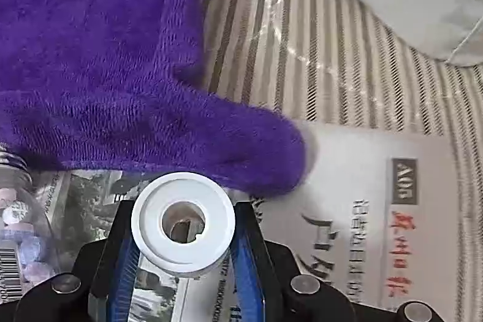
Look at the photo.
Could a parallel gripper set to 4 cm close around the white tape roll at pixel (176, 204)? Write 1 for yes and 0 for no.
1

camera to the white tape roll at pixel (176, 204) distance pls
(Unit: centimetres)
10.1 cm

